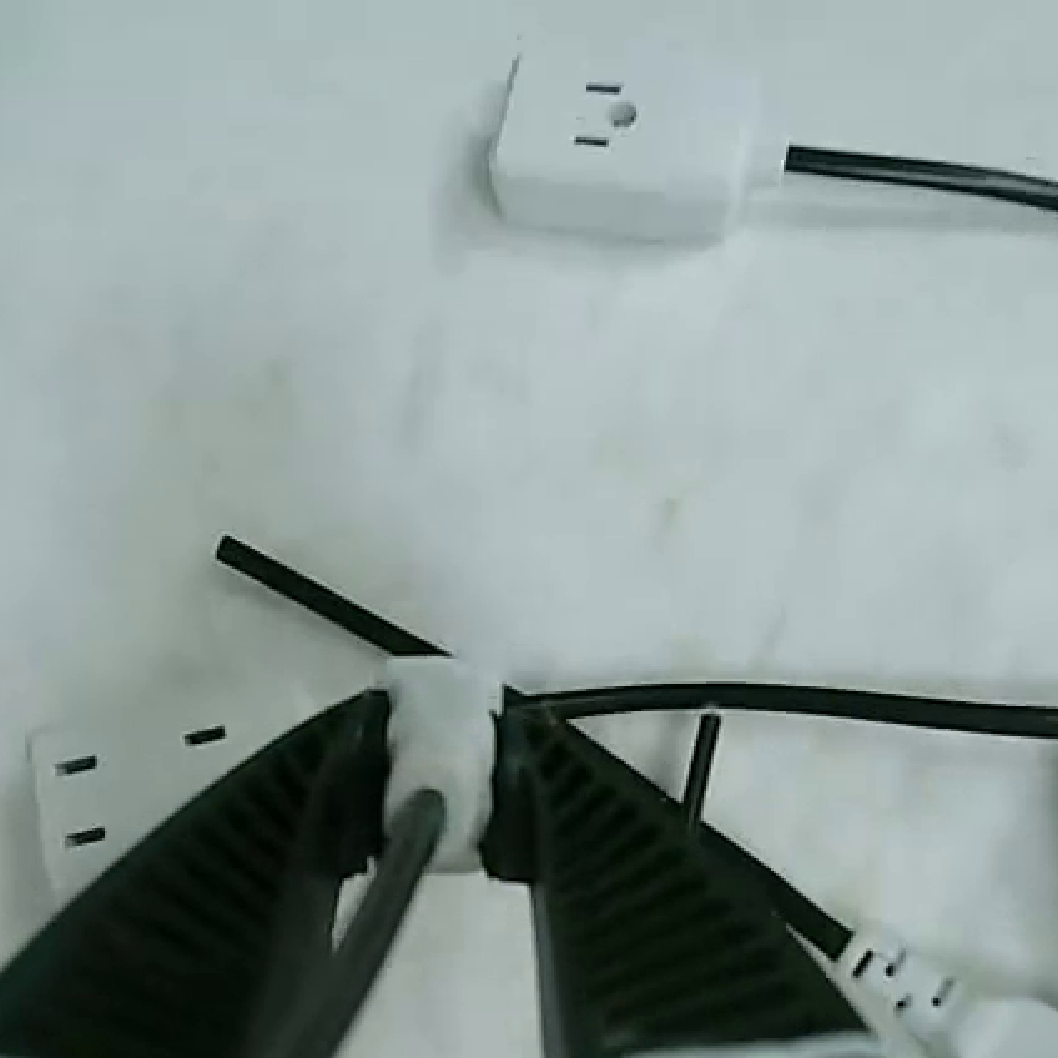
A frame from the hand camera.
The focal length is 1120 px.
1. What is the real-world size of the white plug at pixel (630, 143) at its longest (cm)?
6.1
